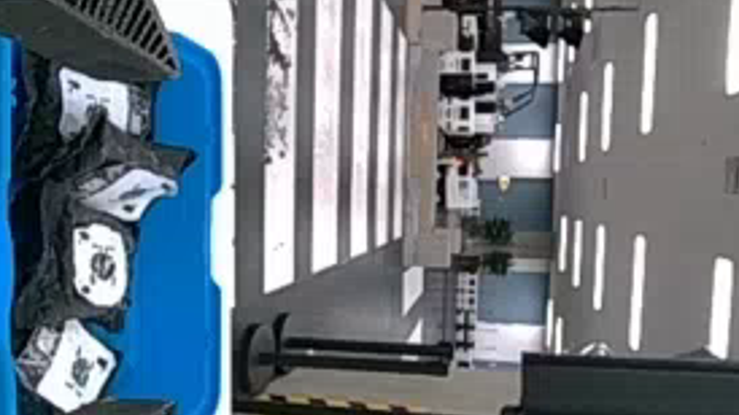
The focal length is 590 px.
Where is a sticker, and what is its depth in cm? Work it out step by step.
Location: (84, 362)
Edge pixels: (59, 406), (93, 338)
Apparent span = √((93 − 59)² + (406 − 338)²) = 76 px
Actual span ≈ 4.9 cm
Depth = focal length × actual span / apparent span = 590 × 4.9 / 76 = 38.0 cm
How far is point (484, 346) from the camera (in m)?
9.804
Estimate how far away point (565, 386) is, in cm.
174.5
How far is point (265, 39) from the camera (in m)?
2.650
